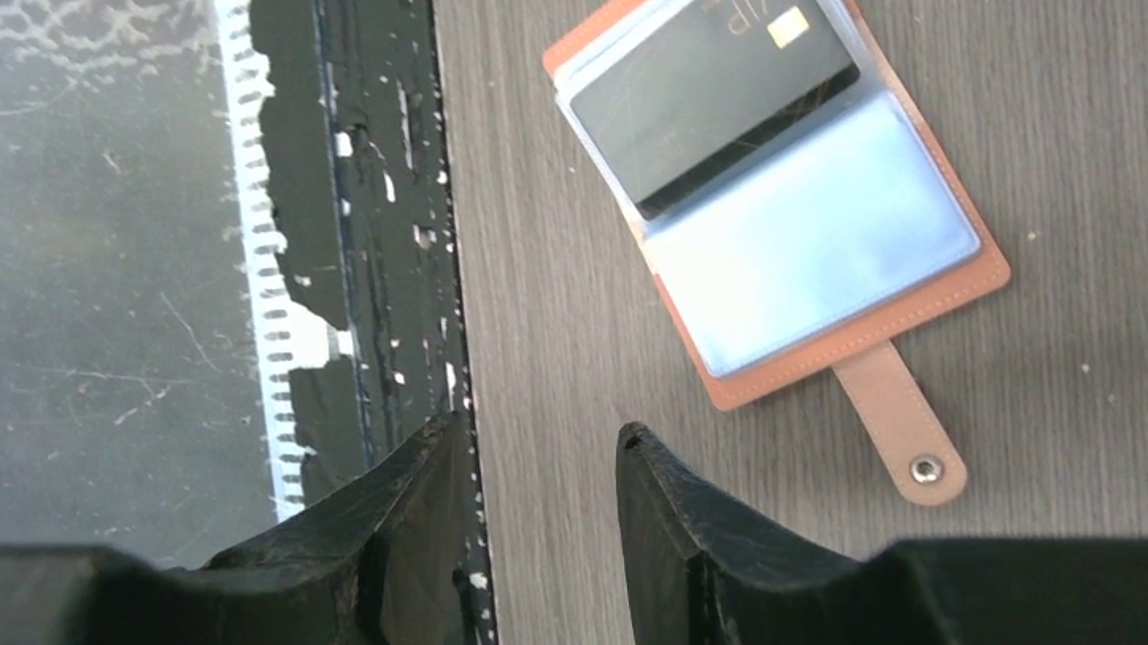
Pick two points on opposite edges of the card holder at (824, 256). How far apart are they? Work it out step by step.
Actual size ≈ 10.3 cm
Opposite edges: (670, 311), (942, 151)
Apparent size = √((942 − 670)² + (311 − 151)²) = 316 px
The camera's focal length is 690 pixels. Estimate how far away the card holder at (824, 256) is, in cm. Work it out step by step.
Depth = focal length × actual size ÷ apparent size = 690 × 10.3 ÷ 316 = 22.5 cm
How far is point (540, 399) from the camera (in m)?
0.297
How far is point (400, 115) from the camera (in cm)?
31.1
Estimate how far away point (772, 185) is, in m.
0.238
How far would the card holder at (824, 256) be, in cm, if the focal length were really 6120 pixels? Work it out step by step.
Depth = focal length × actual size ÷ apparent size = 6120 × 10.3 ÷ 316 = 199.5 cm
